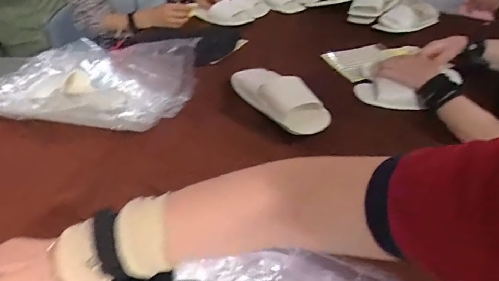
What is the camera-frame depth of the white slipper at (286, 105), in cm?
87.3
